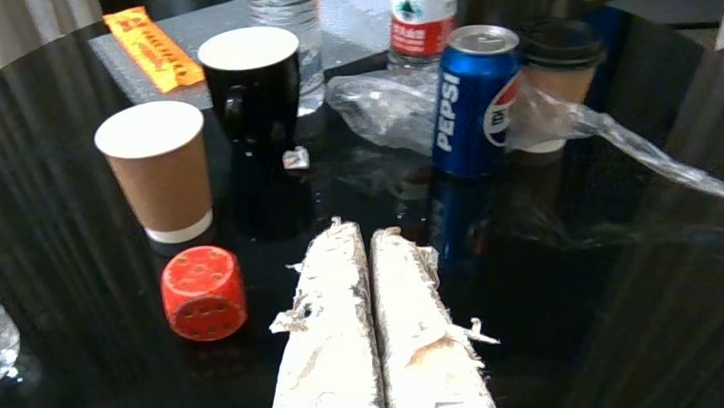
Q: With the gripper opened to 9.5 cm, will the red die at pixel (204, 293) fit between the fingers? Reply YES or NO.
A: YES.
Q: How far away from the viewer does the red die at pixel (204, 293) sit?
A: 34.9 cm.
